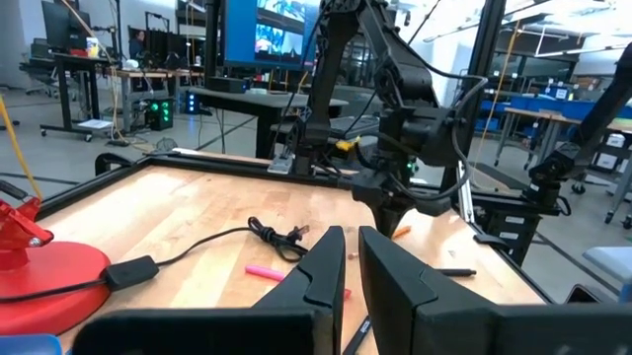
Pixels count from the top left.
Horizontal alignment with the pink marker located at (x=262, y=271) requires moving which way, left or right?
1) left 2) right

1

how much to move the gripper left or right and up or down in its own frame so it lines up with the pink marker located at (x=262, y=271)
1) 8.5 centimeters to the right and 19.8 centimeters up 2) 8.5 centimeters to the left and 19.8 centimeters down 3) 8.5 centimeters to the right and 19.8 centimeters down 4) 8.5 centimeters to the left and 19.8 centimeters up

2

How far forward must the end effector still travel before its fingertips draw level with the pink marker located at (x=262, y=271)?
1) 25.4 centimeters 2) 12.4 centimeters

1

